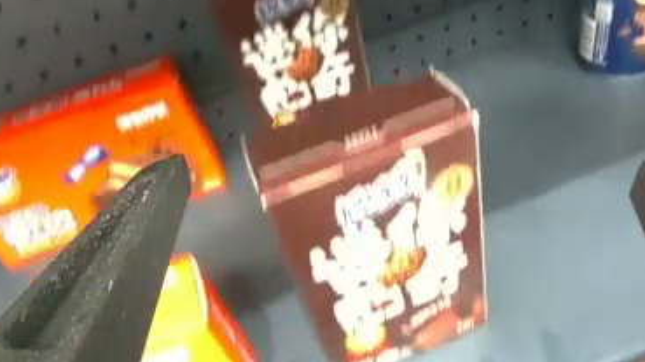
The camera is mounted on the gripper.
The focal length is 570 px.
How far is the orange box at <28, 168> to the brown box at <367, 175>, in cm? -> about 28.3 cm
need width of the brown box at <367, 175>
Measure in cm. -> about 8.7 cm
Need depth of the brown box at <367, 175> from the camera. Measure in cm. -> about 21.5 cm
